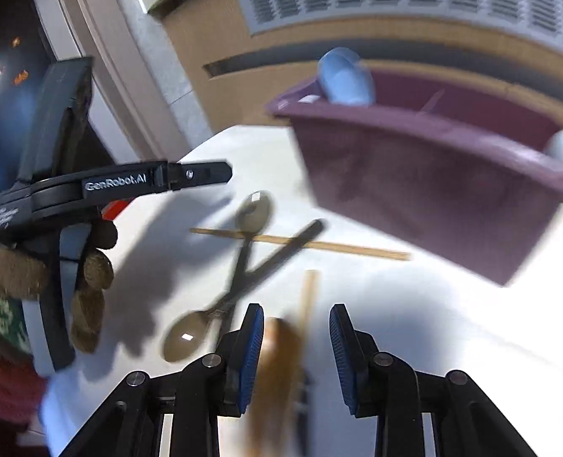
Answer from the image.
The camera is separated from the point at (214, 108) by 44.2 cm.
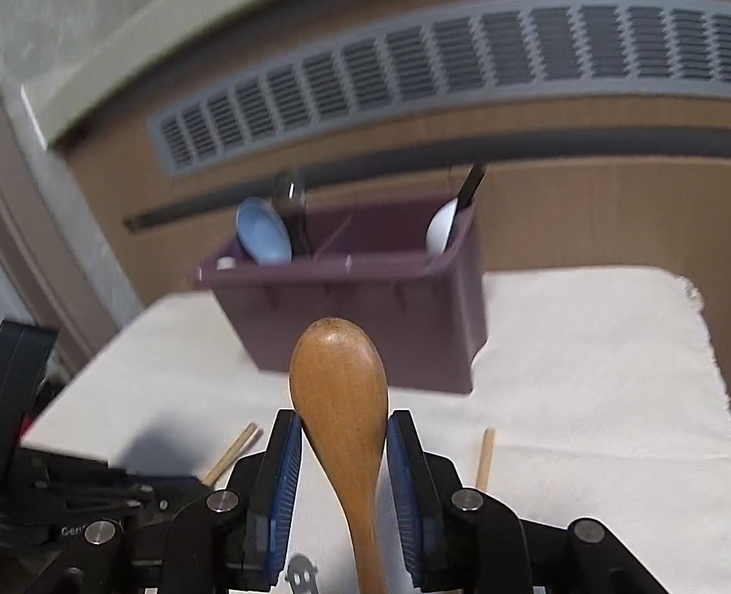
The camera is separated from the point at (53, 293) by 44.4 cm.
